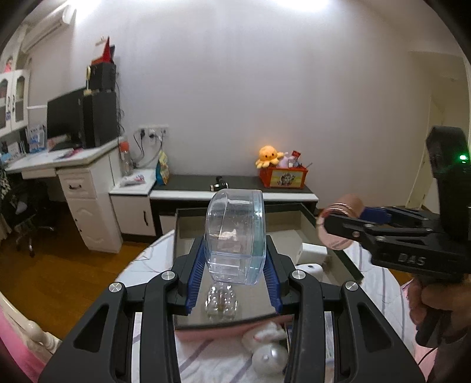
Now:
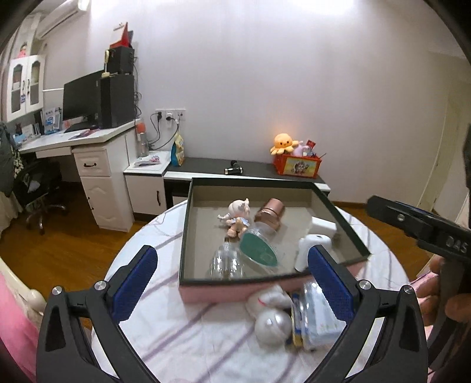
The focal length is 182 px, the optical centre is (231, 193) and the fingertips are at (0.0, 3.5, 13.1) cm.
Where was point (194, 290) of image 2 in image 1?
[189, 333]
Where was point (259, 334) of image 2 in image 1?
[257, 367]
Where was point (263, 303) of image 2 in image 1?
[259, 340]
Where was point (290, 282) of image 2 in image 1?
[283, 317]
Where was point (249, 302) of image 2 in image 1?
[245, 338]
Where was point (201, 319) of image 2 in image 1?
[199, 357]
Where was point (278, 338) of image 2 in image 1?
[275, 370]
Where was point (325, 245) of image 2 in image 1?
[316, 274]
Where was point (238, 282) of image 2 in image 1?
[233, 324]
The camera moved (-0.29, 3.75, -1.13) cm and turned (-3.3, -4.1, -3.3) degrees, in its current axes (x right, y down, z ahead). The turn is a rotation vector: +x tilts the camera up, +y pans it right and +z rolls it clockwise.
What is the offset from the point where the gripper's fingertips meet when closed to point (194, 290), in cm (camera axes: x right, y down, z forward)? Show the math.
Match in image 1: (189, 333)
Lens distortion: too large to triangulate
Depth by eye ≈ 18.3 cm
Right of the camera ≈ -4.2 cm
Down from the camera ≈ 11.1 cm
From the fingertips = (right, down, depth) − fingertips = (-4.2, 11.1, 18.3) − (0.0, 3.5, 13.1) = (-4.2, 7.6, 5.2) cm
Between the fingers? no
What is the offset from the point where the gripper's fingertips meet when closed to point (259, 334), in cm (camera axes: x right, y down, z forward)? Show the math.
Match in image 1: (257, 367)
Lens distortion: too large to triangulate
Depth by eye ≈ 15.3 cm
Right of the camera ≈ 3.2 cm
Down from the camera ≈ 15.4 cm
From the fingertips = (right, down, depth) − fingertips = (3.2, 15.4, 15.3) − (0.0, 3.5, 13.1) = (3.2, 11.9, 2.2) cm
Between the fingers? no
